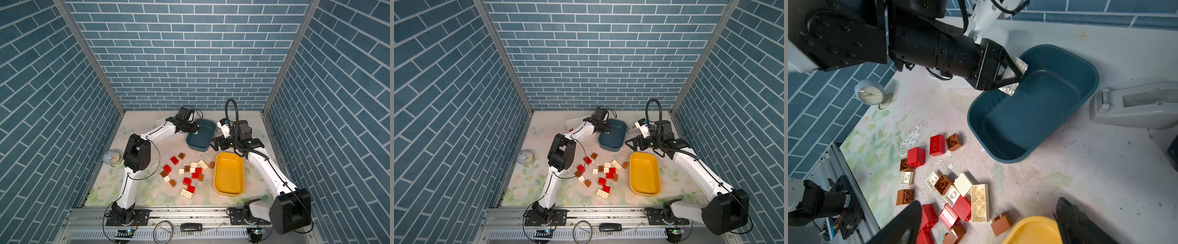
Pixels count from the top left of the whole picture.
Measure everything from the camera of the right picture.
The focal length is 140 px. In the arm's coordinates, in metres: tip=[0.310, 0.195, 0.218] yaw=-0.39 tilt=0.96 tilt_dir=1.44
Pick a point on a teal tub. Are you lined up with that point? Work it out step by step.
Teal tub: pixel (1092, 69)
Spot straight below the gripper: (1020, 201)
Gap right in the image ≈ 0.156 m
Gap up in the image ≈ 0.197 m
Image right, in the arm's axes = (cos(yaw), sin(yaw)) = (cos(-0.39), sin(-0.39)) = (0.925, -0.380)
Image up, in the arm's axes = (-sin(yaw), cos(yaw)) = (0.380, 0.925)
Move = gap right × image right + gap up × image up = 0.156 × (0.925, -0.380) + 0.197 × (0.380, 0.925) = (0.219, 0.123) m
Goal = tip + move = (0.310, 0.195) + (0.219, 0.123) = (0.529, 0.318) m
Distance to move = √(0.219² + 0.123²) = 0.251 m
Lined up (within 0.02 m)? 0.251 ≥ 0.02, so no
